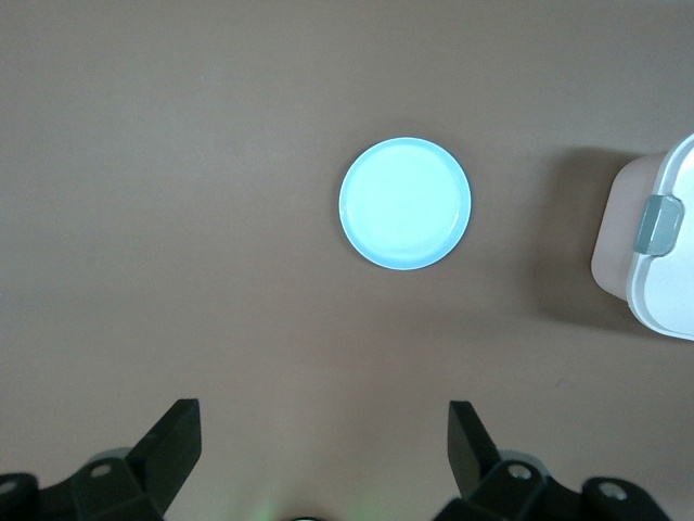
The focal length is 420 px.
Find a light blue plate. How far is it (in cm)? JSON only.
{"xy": [406, 200], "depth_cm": 60.5}
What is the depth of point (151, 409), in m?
0.675
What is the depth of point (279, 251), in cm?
62.9
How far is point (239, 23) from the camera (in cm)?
58.0
